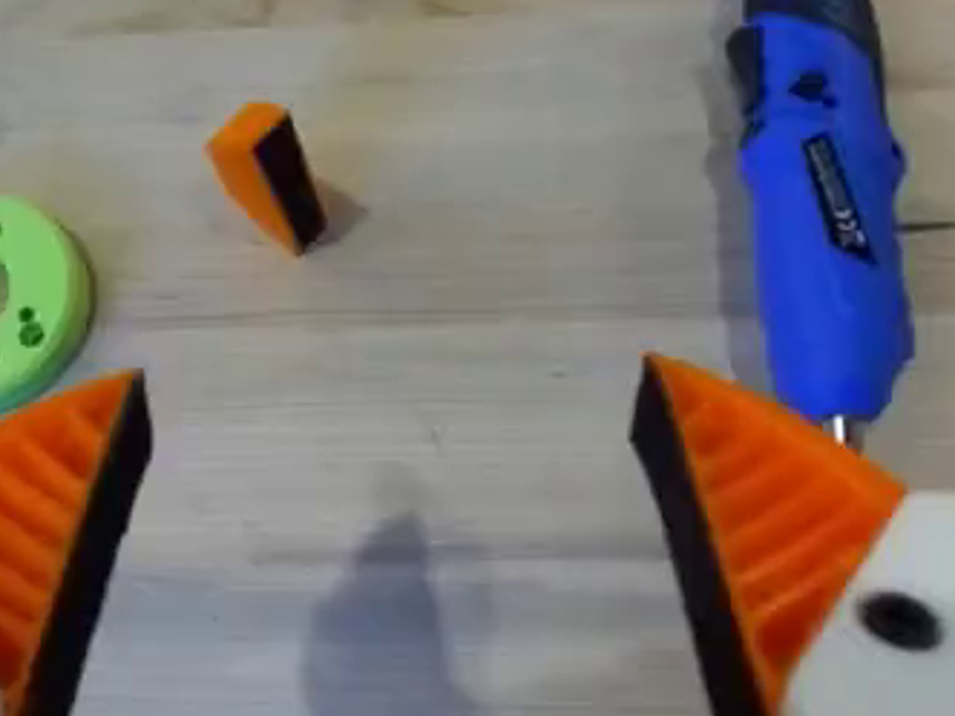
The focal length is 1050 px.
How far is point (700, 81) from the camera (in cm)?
42.5
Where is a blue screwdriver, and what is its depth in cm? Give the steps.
Pixel: (818, 148)
Endpoints: (748, 183), (905, 163)
Apparent size = √((905 − 748)² + (183 − 163)²) = 158 px
True size ≈ 5.4 cm
Depth = focal length × true size / apparent size = 1050 × 5.4 / 158 = 35.9 cm
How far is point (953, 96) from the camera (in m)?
0.41
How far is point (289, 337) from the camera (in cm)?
40.9
